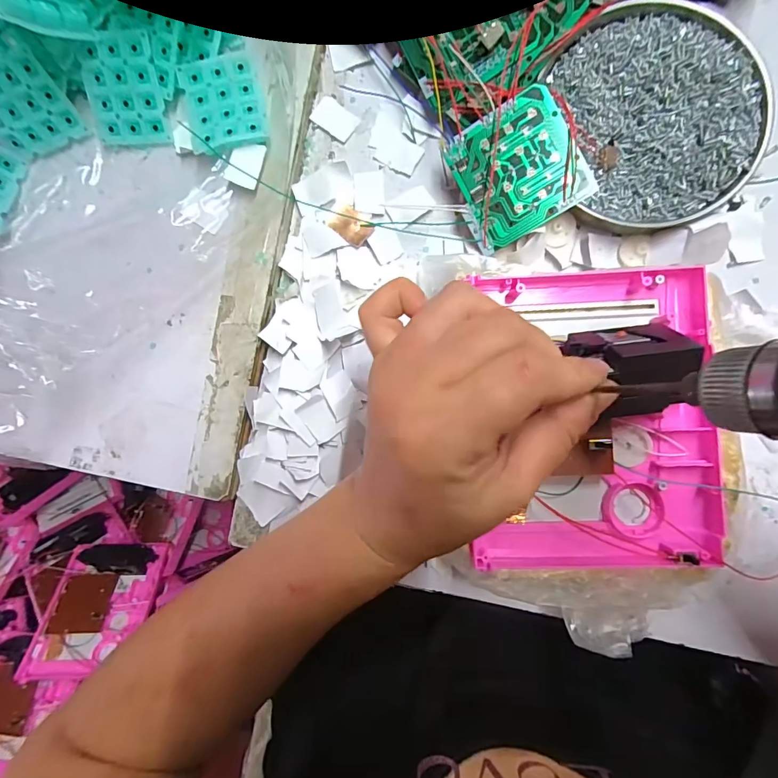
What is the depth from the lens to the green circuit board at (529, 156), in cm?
25.8
